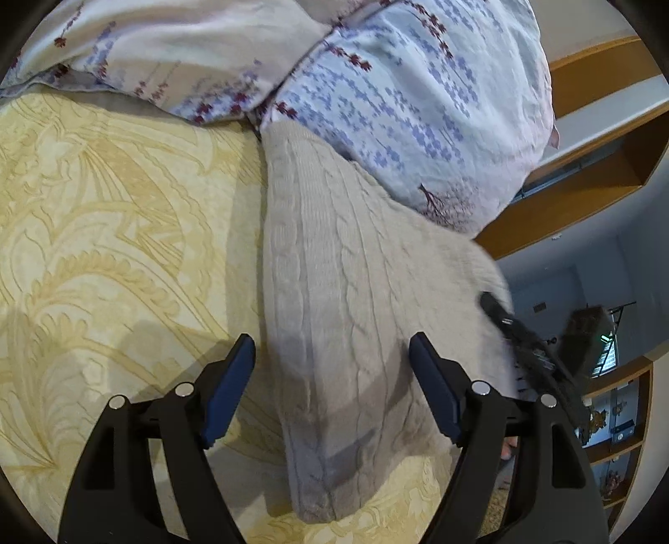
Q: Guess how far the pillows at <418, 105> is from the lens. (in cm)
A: About 17.2 cm
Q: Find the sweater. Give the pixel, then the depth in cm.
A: <343, 272>, 12.2 cm
